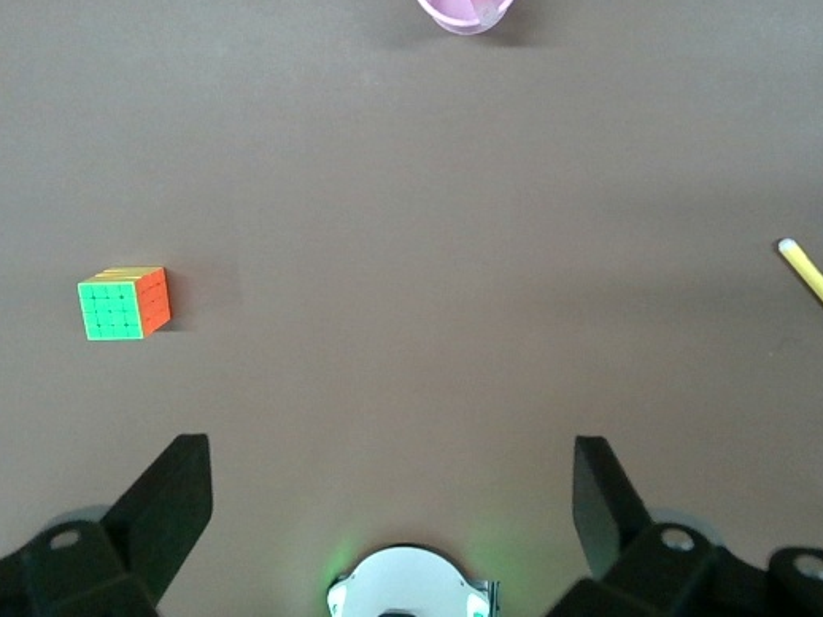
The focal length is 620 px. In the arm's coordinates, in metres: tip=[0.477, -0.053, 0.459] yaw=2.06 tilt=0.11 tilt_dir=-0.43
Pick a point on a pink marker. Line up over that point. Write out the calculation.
Pink marker: at (482, 0)
Going straight down, the gripper lands at: (462, 232)
Error right in the image ≈ 0.022 m
Error up in the image ≈ 0.198 m
Image right, in the arm's axes = (cos(yaw), sin(yaw)) = (cos(2.06), sin(2.06)) = (-0.470, 0.883)
Image up, in the arm's axes = (-sin(yaw), cos(yaw)) = (-0.883, -0.470)
Move = error right · image right + error up · image up = 0.022 · (-0.470, 0.883) + 0.198 · (-0.883, -0.470) = (-0.185, -0.074) m
New position = tip + move = (0.477, -0.053) + (-0.185, -0.074) = (0.292, -0.127) m
Length of the move = √((-0.185)² + (-0.074)²) = 0.199 m
Lined up before the move (within 0.02 m)? 0.199 ≥ 0.02, so no
